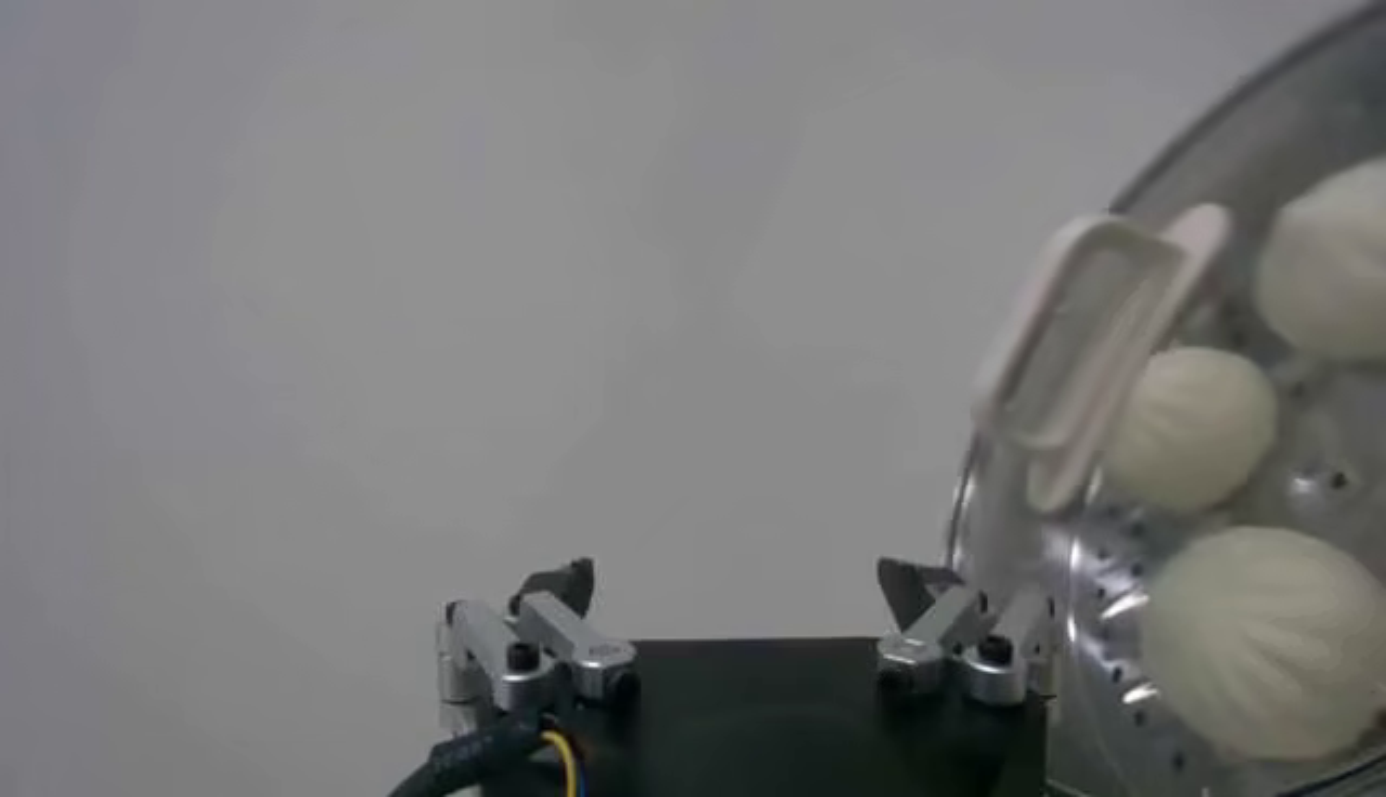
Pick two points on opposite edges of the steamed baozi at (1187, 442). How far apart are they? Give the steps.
Physical size ≈ 7.4 cm
Opposite edges: (1155, 505), (1234, 356)
Apparent size = √((1234 − 1155)² + (505 − 356)²) = 169 px
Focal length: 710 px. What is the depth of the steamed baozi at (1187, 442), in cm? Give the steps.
Depth = focal length × physical size ÷ apparent size = 710 × 7.4 ÷ 169 = 31.1 cm
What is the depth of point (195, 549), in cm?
58.4
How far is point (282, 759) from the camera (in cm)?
59.9
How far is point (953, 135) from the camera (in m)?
0.566
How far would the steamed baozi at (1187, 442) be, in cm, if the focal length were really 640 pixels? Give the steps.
Depth = focal length × physical size ÷ apparent size = 640 × 7.4 ÷ 169 = 28.0 cm
